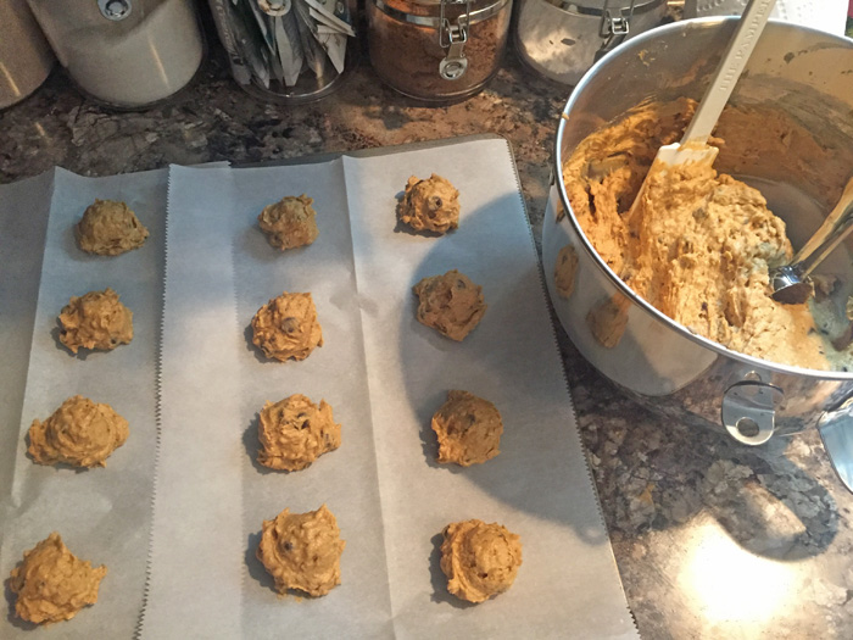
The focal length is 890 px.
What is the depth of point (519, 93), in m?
0.60
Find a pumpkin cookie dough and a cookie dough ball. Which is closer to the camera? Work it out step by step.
Pumpkin cookie dough: at (697, 228), depth ≈ 48.1 cm
Cookie dough ball: at (78, 434), depth ≈ 43.5 cm
Compare the depths: 43.5 < 48.1
Closer: cookie dough ball
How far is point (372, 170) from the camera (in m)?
0.55
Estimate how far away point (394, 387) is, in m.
0.48
